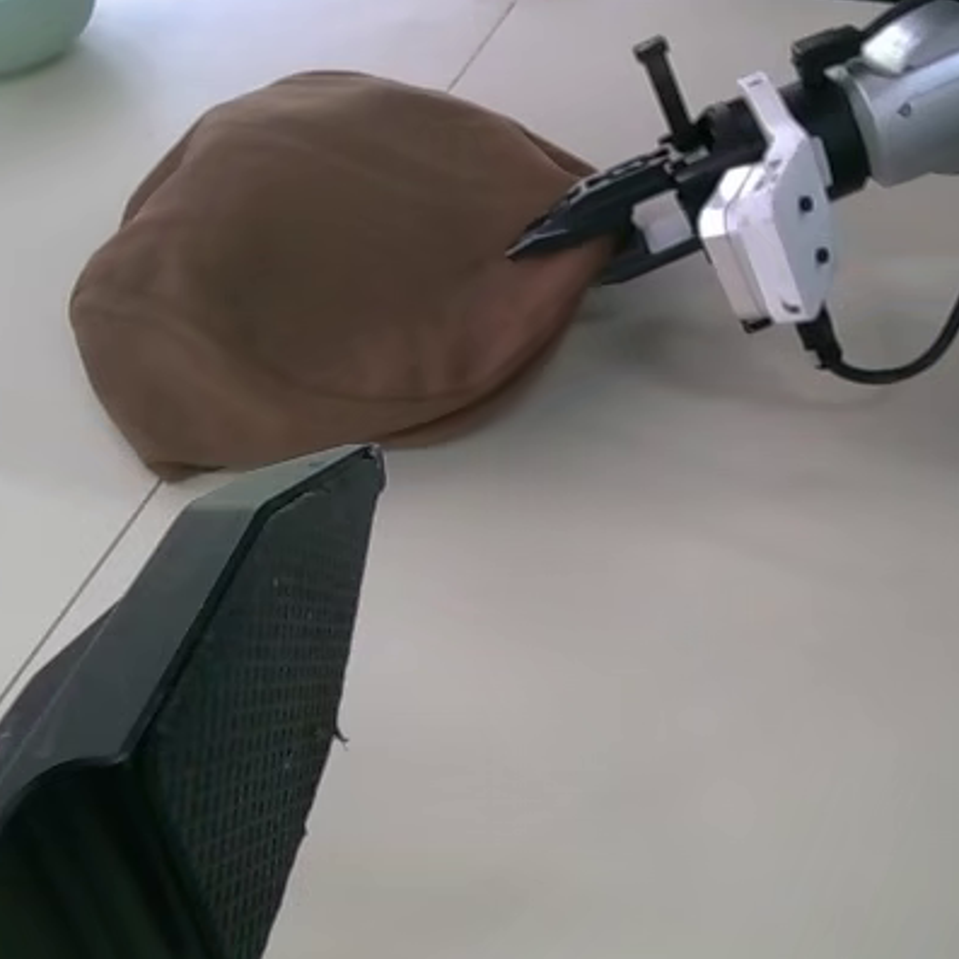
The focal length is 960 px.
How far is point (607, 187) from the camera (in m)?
0.363
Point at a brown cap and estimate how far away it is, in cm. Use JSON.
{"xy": [300, 293], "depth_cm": 34.0}
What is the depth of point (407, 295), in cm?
34.9
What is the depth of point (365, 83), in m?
0.381
